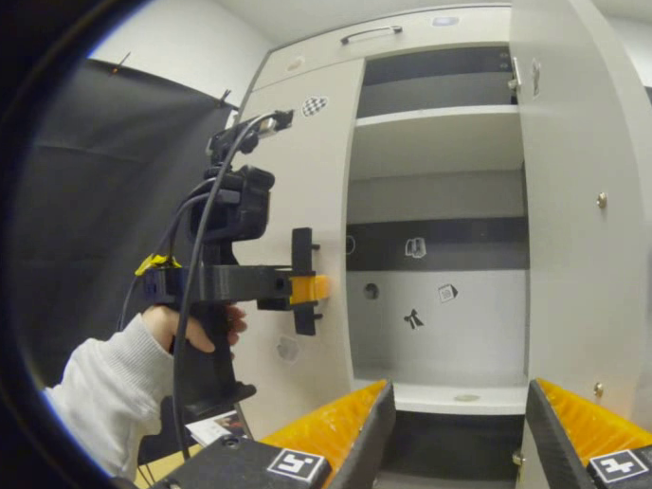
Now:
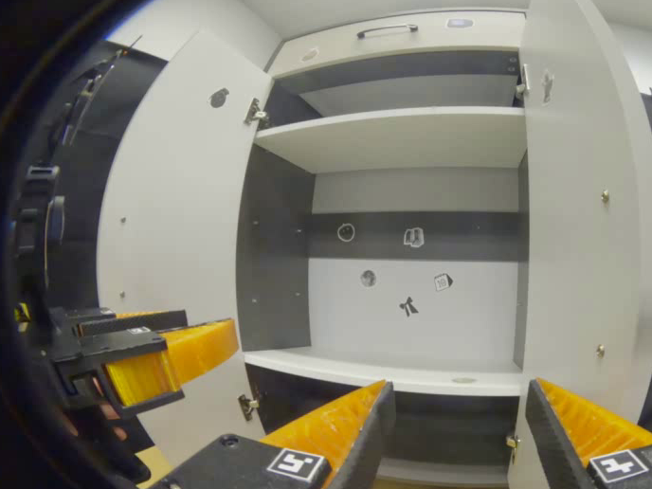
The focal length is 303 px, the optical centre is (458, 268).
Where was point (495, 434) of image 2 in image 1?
[501, 451]
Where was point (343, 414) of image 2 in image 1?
on the gripper
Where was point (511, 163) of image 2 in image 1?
[510, 165]
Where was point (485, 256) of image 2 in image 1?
[489, 264]
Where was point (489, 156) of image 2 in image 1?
[486, 159]
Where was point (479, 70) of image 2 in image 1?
[469, 69]
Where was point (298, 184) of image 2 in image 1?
hidden
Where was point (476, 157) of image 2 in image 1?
[474, 161]
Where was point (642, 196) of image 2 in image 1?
[649, 197]
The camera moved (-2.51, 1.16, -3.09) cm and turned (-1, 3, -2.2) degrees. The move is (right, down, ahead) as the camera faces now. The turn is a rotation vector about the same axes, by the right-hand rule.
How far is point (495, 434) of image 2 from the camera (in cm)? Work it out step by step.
Match in image 1: (501, 451)
Lens distortion: too large to triangulate
Depth by eye ≈ 56.3 cm
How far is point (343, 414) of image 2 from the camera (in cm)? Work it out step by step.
Match in image 1: it moves with the camera, so can't triangulate
Depth by eye ≈ 11.0 cm
